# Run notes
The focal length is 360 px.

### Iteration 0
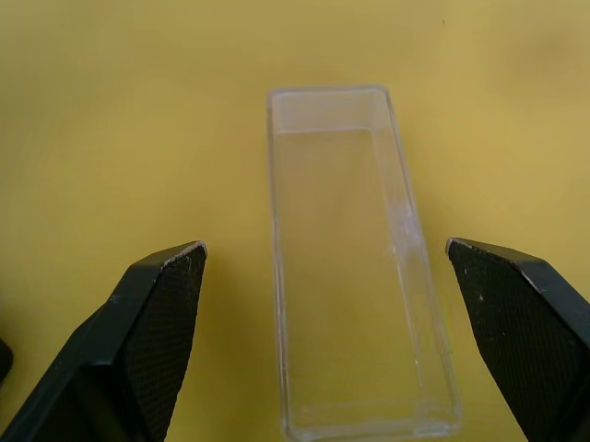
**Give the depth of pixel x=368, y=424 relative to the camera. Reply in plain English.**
The camera sees pixel x=368, y=424 at a depth of 0.077 meters.

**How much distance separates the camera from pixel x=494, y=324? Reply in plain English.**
From the lens, pixel x=494, y=324 is about 0.079 meters away.


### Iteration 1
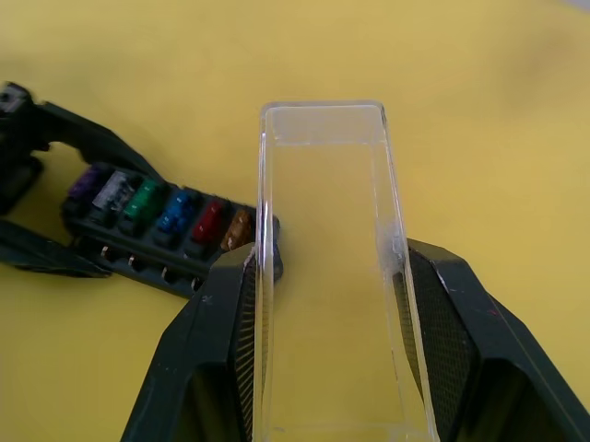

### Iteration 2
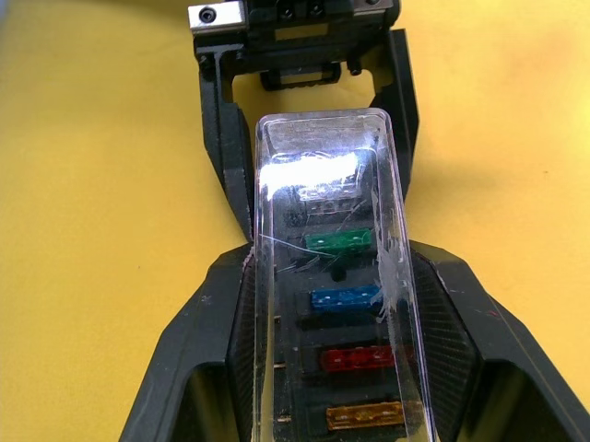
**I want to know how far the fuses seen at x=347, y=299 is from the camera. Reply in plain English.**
The scene depth at the fuses seen at x=347, y=299 is 0.088 meters.

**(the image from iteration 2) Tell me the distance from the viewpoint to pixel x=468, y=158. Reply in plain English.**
From the lens, pixel x=468, y=158 is about 0.160 meters away.

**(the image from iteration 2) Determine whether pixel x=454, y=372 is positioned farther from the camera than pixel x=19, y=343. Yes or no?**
no

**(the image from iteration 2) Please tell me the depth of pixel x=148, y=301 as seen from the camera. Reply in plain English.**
Pixel x=148, y=301 sits 0.126 meters from the camera.

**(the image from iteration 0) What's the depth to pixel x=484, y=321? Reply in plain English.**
Pixel x=484, y=321 is at a depth of 0.084 meters.

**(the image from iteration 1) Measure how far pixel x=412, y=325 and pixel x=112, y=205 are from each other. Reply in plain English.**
The vector from pixel x=412, y=325 to pixel x=112, y=205 has a length of 0.143 meters.

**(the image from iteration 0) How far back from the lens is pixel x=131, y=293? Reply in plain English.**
Measured from the camera, pixel x=131, y=293 is 0.066 meters away.

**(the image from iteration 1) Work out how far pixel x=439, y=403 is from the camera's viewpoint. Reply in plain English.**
The distance between the lens and pixel x=439, y=403 is 0.068 meters.

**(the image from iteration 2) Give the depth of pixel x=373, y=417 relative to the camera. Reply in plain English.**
The distance between the lens and pixel x=373, y=417 is 0.079 meters.

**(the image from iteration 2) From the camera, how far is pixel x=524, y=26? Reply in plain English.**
The camera is separated from pixel x=524, y=26 by 0.199 meters.

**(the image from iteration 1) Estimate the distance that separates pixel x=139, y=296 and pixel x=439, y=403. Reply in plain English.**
The vector from pixel x=139, y=296 to pixel x=439, y=403 has a length of 0.145 meters.

